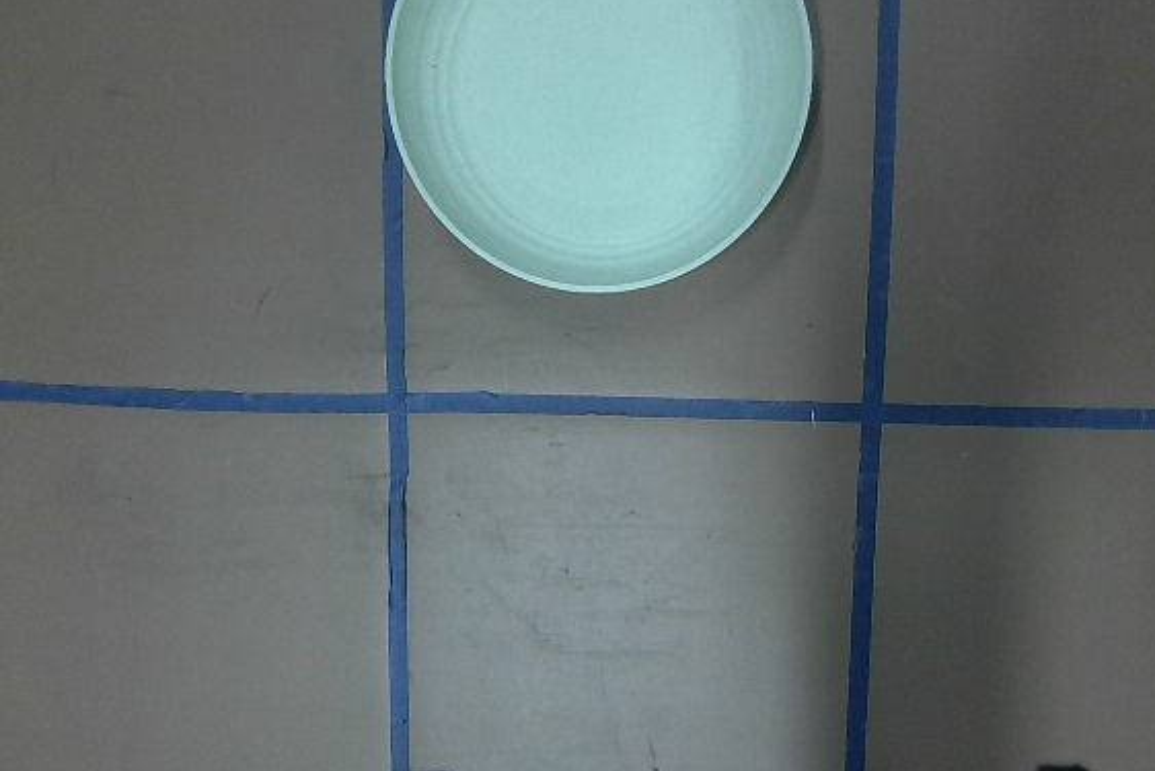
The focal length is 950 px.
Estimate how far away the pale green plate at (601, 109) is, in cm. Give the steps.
Real span: about 19.4 cm
Edge pixels: (393, 123), (804, 123)
Span in the image = 804 - 393 = 411 px
Distance from the camera = focal length * real span / span in the image = 950 * 19.4 / 411 = 44.8 cm
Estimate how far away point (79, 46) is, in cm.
48.4
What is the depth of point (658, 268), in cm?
45.7
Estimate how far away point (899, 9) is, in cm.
45.0
